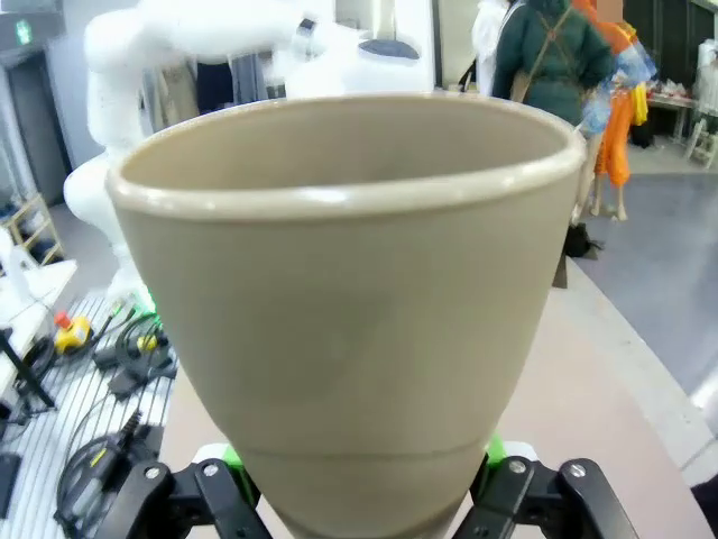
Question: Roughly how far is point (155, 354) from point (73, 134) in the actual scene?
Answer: Around 3.75m

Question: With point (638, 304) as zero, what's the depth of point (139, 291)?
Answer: Around -0.96m

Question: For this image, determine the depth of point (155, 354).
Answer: Around 0.75m

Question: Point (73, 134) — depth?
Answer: Around 3.11m

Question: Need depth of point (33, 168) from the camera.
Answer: Around 3.38m

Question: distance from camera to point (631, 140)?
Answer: Around 3.80m

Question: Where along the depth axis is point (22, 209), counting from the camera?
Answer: Around 2.37m

